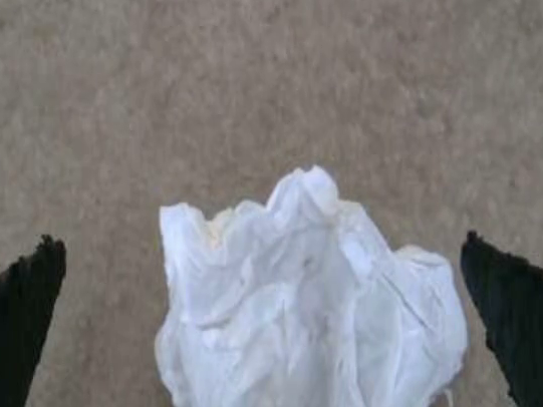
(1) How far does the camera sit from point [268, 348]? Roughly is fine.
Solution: 12cm.
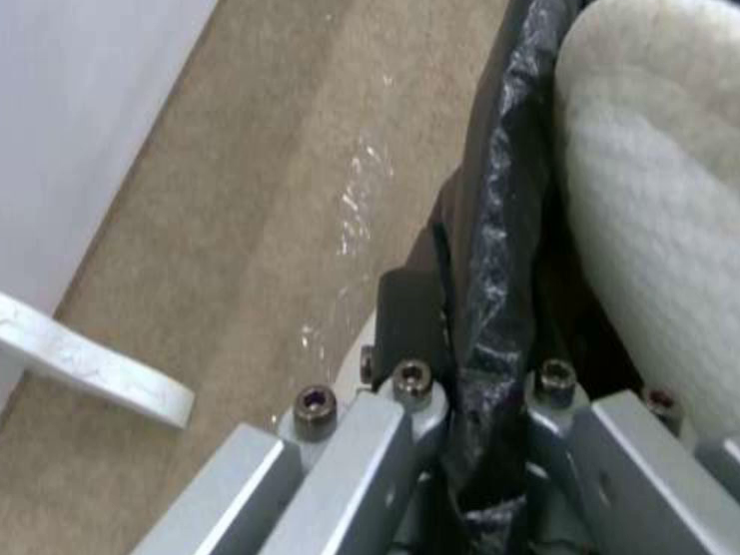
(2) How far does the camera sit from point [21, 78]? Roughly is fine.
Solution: 36cm.
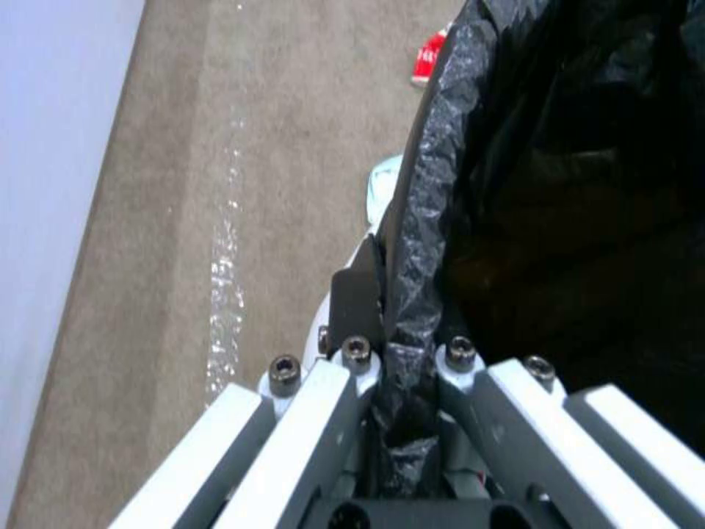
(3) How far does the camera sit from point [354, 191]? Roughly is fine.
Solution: 64cm.
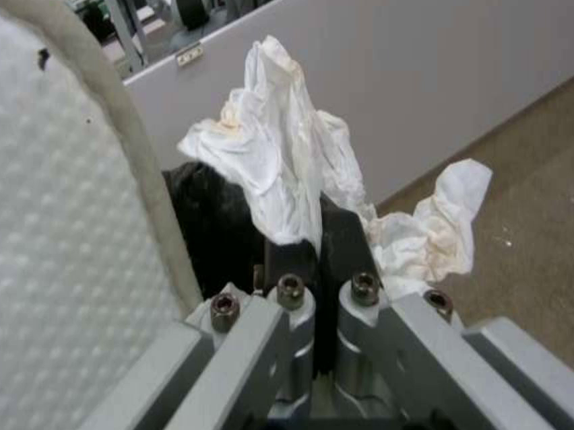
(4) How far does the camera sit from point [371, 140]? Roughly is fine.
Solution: 71cm.
